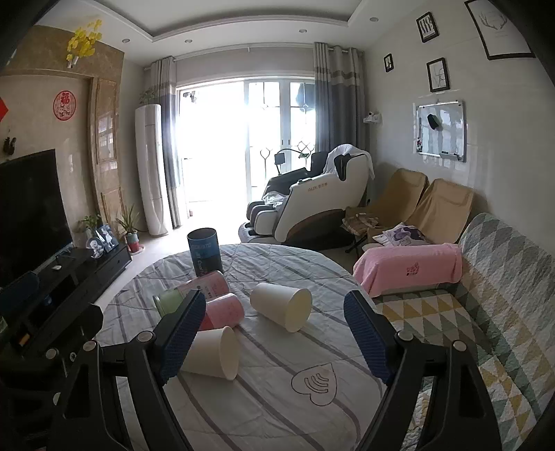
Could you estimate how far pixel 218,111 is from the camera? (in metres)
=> approximately 2.697 m
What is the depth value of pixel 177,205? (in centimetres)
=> approximately 274.4 cm
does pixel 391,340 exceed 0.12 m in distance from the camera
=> no
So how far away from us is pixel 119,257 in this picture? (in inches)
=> approximately 65.9 in
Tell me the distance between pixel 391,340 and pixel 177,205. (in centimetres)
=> approximately 305.8 cm
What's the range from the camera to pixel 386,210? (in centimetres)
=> approximately 184.7 cm
